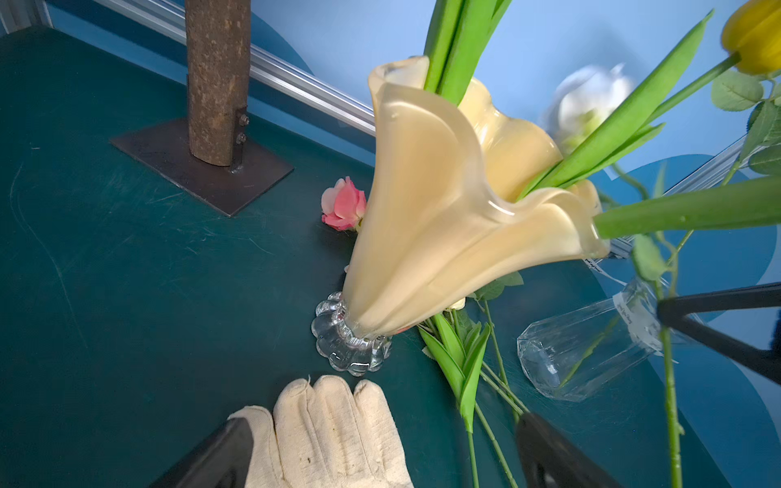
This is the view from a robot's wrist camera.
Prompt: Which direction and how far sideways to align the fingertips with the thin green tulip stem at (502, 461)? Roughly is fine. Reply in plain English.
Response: I'd say 5in right.

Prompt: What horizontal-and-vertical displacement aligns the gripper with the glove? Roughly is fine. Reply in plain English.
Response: 2in left and 5in down in the tool frame.

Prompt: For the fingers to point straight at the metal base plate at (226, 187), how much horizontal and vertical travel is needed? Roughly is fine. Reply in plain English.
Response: Go 7in left and 1in up.

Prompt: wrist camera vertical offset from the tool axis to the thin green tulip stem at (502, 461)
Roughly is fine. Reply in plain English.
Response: Should be 8in down.

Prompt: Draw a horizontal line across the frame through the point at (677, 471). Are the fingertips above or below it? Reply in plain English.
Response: In the frame, the fingertips are above the point at (677, 471).

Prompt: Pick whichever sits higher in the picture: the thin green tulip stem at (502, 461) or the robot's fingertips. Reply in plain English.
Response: The robot's fingertips are higher in the picture.

